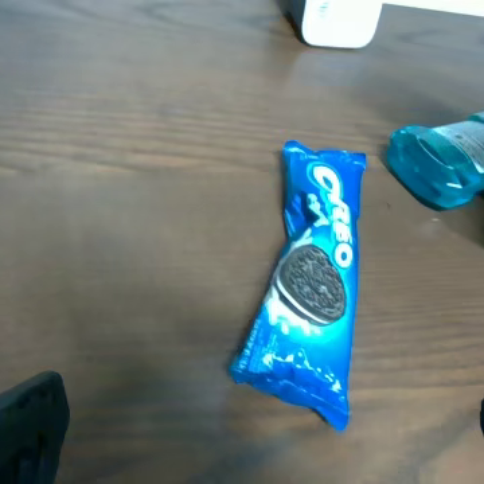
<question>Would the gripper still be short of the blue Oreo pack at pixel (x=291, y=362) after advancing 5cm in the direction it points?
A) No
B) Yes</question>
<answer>B) Yes</answer>
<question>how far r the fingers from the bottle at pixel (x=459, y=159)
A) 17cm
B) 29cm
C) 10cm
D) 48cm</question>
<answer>B) 29cm</answer>
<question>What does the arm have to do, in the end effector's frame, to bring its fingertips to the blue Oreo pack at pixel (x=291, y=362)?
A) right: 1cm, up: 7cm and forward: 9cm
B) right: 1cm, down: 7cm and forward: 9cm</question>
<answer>B) right: 1cm, down: 7cm and forward: 9cm</answer>
